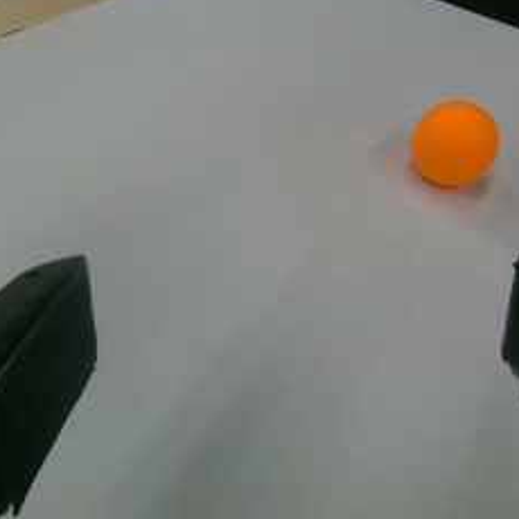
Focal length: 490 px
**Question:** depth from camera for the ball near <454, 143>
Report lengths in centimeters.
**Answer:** 22.2

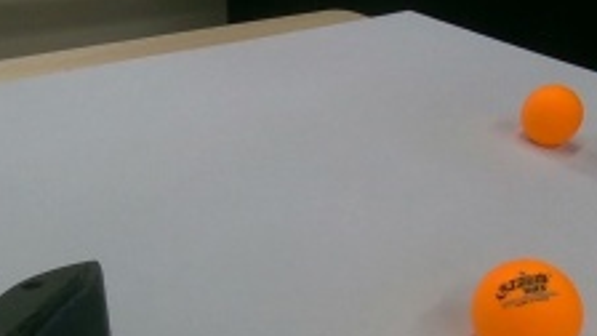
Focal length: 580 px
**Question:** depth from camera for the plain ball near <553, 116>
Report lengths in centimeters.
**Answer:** 37.4

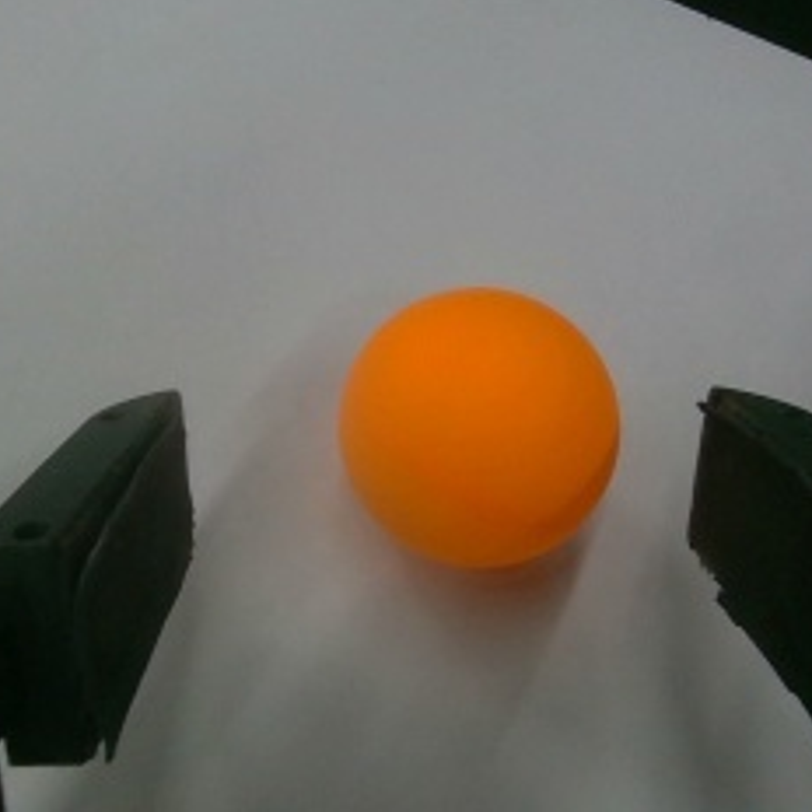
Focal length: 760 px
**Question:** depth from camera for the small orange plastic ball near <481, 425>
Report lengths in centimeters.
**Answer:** 9.6

